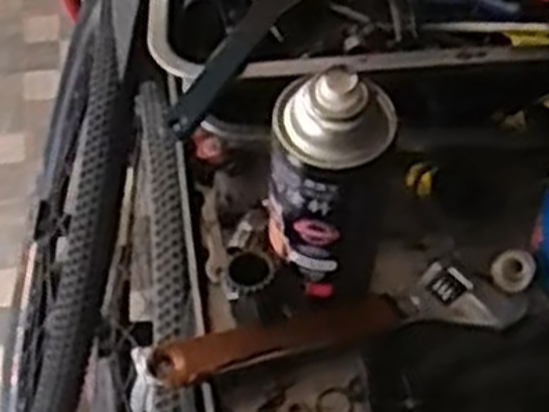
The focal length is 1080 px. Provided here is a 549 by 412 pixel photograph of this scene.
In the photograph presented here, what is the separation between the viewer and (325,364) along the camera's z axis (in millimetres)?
649

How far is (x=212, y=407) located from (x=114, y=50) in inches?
21.90

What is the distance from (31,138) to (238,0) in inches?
47.74

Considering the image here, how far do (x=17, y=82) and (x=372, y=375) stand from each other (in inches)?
55.94

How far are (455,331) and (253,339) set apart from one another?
0.128 m

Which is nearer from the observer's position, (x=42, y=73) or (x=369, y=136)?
(x=369, y=136)

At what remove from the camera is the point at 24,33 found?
200.0 centimetres

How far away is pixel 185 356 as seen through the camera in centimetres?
61.1

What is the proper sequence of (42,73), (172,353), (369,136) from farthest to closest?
(42,73) → (172,353) → (369,136)

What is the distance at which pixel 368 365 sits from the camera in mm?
648

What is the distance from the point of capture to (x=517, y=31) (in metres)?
0.674

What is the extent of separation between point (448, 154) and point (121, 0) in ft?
1.551

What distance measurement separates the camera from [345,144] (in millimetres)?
537

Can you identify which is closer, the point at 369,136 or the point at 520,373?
the point at 369,136

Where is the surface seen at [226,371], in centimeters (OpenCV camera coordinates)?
(-2.7, 9.5, 62.1)

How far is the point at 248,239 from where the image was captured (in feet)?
2.197

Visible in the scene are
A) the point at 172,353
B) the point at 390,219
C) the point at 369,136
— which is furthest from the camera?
the point at 390,219

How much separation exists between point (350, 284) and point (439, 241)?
0.068 m

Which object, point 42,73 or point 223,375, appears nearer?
point 223,375

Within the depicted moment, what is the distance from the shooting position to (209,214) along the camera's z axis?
71.0 centimetres

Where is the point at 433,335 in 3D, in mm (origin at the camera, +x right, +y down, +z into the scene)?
(97, 79, 655)

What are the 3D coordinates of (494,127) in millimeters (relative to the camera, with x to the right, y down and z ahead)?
(146, -52, 708)

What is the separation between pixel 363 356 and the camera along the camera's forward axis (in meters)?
0.650
